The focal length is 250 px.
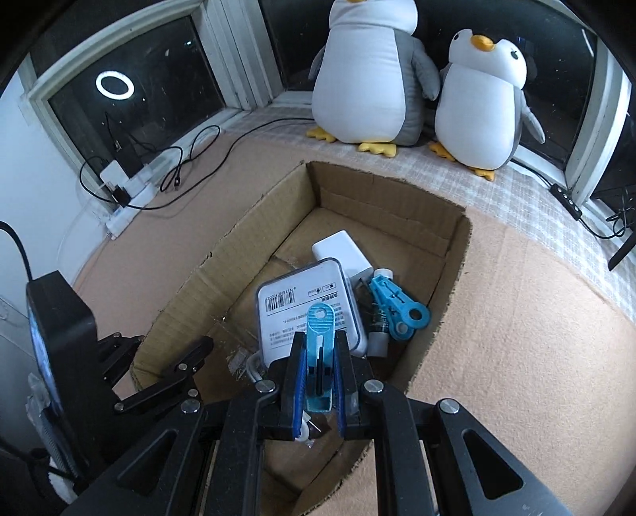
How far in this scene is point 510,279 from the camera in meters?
0.192

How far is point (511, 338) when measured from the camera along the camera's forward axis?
16.6cm

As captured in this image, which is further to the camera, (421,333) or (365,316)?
(365,316)

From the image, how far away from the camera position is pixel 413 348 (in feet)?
0.508

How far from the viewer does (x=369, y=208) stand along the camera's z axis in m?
0.230

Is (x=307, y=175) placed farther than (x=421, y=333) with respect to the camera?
Yes

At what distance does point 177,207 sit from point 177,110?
29.4 centimetres

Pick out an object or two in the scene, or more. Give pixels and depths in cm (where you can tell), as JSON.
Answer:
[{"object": "cardboard box", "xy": [450, 254]}, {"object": "white charger block", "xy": [341, 248], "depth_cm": 20.5}, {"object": "barcode label", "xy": [308, 307]}]

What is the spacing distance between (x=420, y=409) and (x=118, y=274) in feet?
1.393

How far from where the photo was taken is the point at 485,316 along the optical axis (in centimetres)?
18.2

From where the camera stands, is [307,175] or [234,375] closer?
[234,375]

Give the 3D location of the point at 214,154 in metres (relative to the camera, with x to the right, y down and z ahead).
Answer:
(-0.205, -0.234, 0.405)

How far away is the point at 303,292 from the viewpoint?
0.546 ft

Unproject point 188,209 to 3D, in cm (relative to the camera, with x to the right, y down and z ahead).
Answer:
(-20.1, -10.1, 32.9)

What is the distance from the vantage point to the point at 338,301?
154mm

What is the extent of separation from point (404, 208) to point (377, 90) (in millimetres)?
187

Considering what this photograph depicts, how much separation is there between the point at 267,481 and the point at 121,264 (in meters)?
0.374

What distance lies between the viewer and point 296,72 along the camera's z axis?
1.419ft
